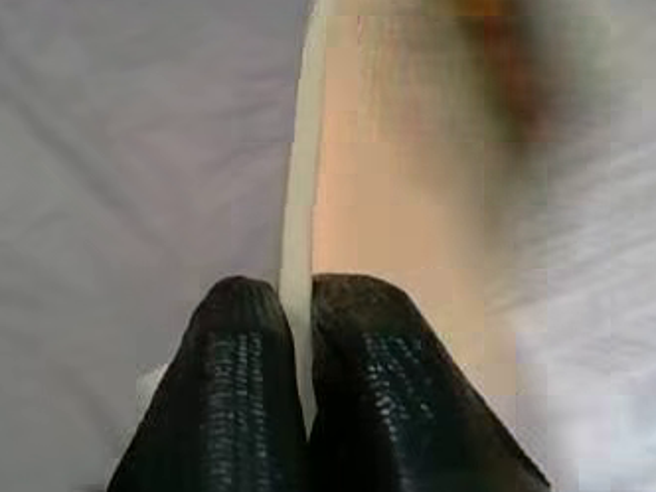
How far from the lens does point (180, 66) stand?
80.0cm

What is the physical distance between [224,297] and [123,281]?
471 mm

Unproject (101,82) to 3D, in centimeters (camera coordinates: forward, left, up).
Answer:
(78.5, 22.9, 16.5)

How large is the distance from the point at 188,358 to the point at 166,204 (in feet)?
1.772

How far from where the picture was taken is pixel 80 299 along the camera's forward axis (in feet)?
1.722

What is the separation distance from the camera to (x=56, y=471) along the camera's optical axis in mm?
416

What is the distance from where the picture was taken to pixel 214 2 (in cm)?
89.2

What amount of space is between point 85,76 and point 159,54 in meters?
0.079

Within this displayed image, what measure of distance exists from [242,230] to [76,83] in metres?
0.321

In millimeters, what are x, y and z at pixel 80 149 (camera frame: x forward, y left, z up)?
(687, 220, 85)

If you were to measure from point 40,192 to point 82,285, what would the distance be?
135mm

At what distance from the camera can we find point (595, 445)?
446 mm

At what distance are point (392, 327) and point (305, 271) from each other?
0.059 ft

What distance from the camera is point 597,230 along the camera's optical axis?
0.588 metres

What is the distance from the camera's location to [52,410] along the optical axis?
0.450 metres

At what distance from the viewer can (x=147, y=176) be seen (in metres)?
0.635

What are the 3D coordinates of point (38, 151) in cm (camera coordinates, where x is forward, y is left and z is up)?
(69.2, 26.0, 8.4)

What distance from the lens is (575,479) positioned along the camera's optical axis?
0.430 m
